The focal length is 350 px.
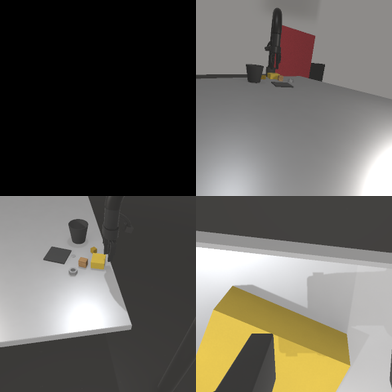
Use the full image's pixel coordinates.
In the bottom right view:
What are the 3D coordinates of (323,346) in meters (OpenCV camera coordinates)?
(0.014, 0.024, 0.161)

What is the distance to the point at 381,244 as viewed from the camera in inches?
37.73

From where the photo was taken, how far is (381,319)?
18.0 cm

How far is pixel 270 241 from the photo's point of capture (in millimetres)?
194

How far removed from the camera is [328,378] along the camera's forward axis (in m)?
0.157

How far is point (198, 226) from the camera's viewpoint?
3.250 ft

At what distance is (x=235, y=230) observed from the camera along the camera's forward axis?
3.231 feet

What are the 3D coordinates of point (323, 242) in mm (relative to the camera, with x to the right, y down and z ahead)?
(83, -142, 973)

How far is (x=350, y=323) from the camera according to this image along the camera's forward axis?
182mm

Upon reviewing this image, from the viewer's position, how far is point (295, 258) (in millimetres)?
173
